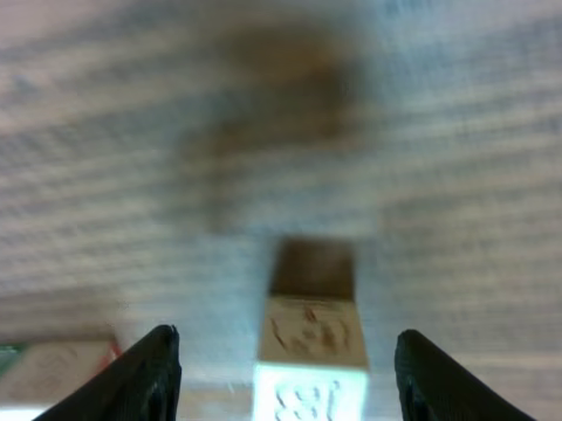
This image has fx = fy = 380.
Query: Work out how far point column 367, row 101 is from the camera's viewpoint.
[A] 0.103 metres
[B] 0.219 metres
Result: A
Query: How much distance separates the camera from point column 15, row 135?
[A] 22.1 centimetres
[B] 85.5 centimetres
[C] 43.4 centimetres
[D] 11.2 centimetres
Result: D
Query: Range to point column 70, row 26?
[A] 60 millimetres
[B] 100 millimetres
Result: B
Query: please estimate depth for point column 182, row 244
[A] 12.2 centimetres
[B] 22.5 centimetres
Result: A
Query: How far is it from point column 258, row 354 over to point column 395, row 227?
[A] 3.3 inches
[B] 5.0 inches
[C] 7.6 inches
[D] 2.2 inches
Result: D
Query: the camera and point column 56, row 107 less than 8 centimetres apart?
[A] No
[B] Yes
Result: A
